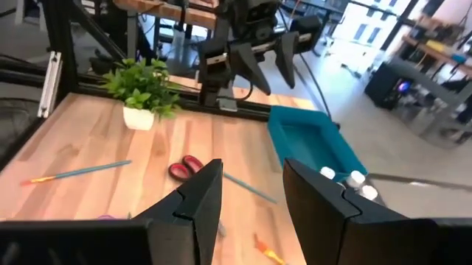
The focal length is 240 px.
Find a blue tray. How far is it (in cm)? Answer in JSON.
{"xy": [308, 140], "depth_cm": 71.3}
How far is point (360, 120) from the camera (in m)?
2.934
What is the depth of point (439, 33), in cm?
336.9
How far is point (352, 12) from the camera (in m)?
4.005
